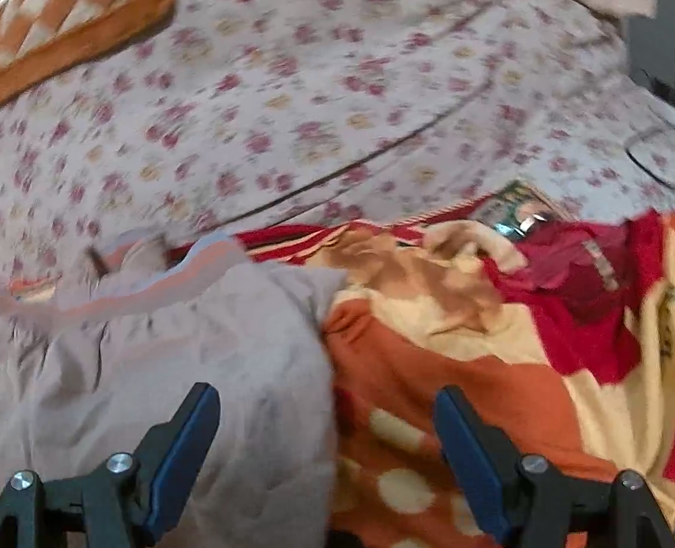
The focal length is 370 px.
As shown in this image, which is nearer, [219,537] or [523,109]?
[219,537]

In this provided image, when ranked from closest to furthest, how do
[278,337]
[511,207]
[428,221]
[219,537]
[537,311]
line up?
[219,537] → [278,337] → [537,311] → [511,207] → [428,221]

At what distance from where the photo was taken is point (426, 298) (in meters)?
0.281

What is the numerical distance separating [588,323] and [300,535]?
0.816ft

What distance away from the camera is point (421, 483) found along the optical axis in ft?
0.530

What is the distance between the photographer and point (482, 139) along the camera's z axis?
0.410 m

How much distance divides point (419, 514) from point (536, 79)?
520 millimetres

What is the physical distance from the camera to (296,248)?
0.389 m

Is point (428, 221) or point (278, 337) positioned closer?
point (278, 337)

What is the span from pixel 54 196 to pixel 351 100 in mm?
422

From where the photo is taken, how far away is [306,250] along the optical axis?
1.266ft

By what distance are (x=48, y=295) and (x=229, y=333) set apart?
363mm

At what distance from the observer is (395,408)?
195mm

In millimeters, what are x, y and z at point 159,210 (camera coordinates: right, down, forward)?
(-215, -79, 403)

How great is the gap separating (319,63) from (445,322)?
0.356 metres

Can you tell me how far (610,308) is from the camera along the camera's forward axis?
0.730 ft

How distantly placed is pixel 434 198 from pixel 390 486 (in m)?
0.345

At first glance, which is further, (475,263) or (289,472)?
(475,263)

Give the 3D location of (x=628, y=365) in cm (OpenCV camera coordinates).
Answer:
(21.2, 6.2, 19.7)

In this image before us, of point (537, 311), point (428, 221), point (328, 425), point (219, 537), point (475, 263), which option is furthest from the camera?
point (428, 221)

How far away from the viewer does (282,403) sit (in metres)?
0.171

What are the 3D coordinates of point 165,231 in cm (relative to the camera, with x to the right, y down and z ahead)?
(-20.8, -5.3, 40.9)

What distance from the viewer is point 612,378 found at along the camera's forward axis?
7.95 inches
